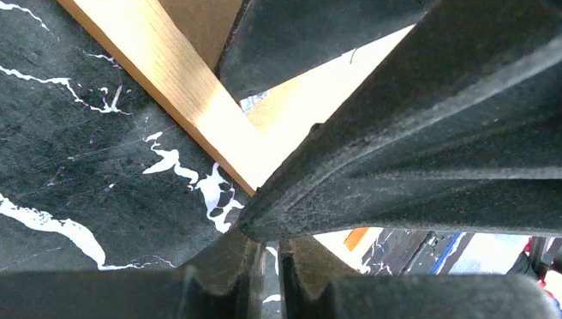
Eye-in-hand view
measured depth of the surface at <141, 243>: 13.5 cm
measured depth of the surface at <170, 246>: 14.5 cm
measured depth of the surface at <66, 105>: 10.1 cm
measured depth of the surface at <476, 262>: 55.2 cm
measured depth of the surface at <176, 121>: 12.5 cm
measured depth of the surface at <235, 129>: 11.8 cm
